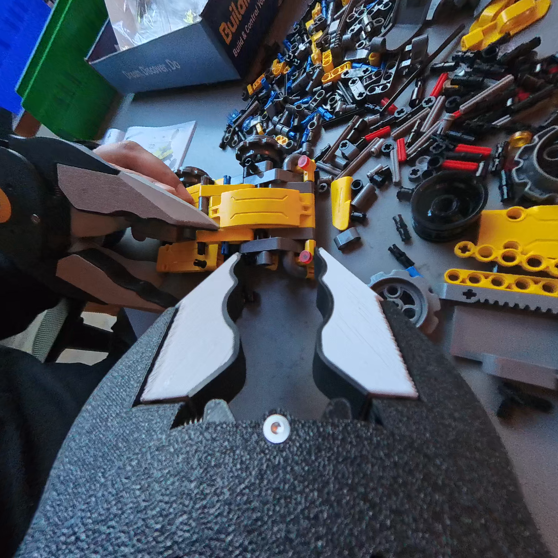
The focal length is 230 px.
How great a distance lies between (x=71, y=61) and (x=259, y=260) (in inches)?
22.21

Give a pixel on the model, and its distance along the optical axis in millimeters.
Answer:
[262, 205], 144 millimeters

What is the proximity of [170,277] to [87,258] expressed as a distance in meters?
0.084

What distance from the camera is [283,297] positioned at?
0.169 m

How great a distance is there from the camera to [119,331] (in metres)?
0.406

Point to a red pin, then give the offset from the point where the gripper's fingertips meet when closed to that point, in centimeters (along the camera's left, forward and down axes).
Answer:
(305, 256), offset (-1.6, -1.1, 0.1)

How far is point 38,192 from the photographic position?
0.145m

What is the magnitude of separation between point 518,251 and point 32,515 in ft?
1.214

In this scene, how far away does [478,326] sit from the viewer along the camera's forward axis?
10.9 centimetres

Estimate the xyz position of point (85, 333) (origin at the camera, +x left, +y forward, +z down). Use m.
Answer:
(0.381, 0.462, 0.108)

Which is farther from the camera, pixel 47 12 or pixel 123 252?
pixel 47 12

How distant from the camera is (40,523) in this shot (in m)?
0.042

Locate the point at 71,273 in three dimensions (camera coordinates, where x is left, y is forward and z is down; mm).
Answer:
(146, 165, -4)

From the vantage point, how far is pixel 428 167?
13.2 cm

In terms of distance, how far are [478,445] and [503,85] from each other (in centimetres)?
17.0

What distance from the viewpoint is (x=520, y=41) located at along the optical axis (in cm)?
13.0

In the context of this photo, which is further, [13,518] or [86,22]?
[86,22]

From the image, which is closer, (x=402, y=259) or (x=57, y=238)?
(x=402, y=259)

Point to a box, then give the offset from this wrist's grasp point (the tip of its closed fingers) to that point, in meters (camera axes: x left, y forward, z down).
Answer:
[169, 60], offset (0.126, 0.117, -0.237)

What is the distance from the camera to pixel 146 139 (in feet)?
1.117

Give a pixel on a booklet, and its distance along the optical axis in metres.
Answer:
(163, 139), 0.320 metres

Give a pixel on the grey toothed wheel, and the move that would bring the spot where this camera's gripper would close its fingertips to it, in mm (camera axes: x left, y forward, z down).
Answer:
(401, 296), offset (-65, -30, 23)

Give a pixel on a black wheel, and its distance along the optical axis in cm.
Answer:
(447, 205), 12.1 cm
